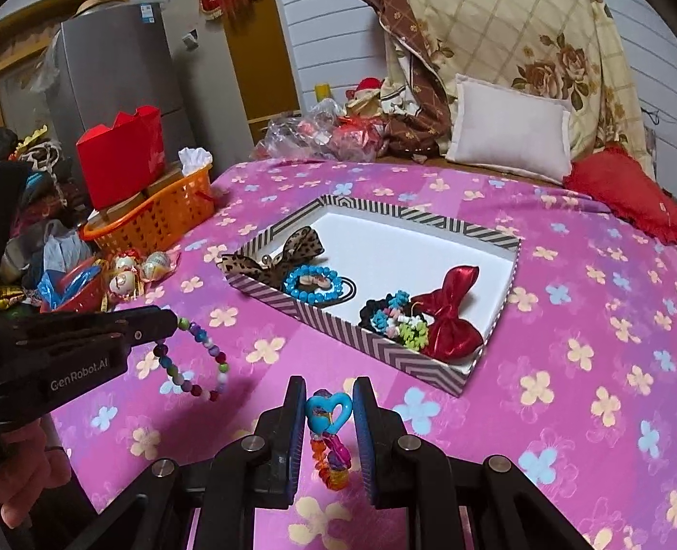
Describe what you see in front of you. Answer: A shallow box with a striped rim sits on a bright floral sheet, holding hair bows and other small accessories. In front of it, black gripper jaws hold a colorful item with a blue heart, and another gripper at the left holds a beaded bracelet. Pillows, an orange basket and a grey appliance are in the background.
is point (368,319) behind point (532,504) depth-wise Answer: yes
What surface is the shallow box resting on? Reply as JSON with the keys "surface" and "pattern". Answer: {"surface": "pinkish-purple sheet", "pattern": "flowers"}
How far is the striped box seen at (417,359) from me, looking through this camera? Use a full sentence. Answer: Measured from the camera, the striped box seen at (417,359) is 0.221 meters away.
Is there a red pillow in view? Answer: Yes, there is a red pillow at the right side of the scene.
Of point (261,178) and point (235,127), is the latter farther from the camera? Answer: yes
